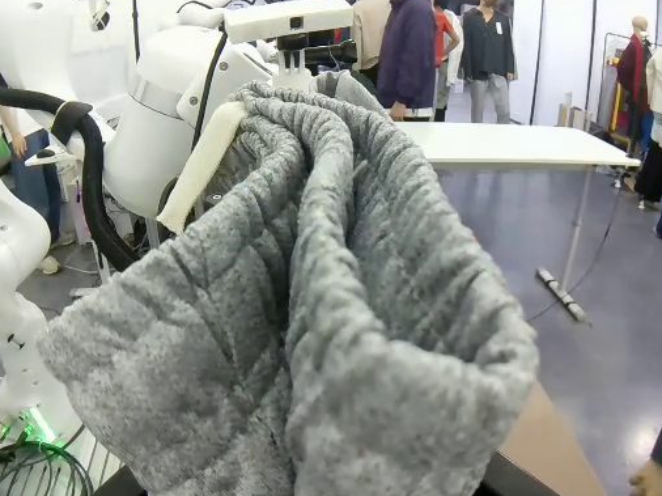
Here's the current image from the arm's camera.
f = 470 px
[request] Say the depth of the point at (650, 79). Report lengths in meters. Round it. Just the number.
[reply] 3.0
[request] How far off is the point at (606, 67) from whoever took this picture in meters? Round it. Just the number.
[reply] 4.0
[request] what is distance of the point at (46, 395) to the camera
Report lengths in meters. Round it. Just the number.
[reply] 0.7
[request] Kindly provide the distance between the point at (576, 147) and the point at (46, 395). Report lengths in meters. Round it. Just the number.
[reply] 2.2
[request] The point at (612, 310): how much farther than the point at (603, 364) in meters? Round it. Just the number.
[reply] 0.3
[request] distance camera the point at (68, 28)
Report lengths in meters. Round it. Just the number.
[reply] 0.5
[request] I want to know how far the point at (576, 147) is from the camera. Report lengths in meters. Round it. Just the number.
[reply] 1.9
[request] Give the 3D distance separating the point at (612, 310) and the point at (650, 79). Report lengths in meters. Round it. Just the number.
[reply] 2.2
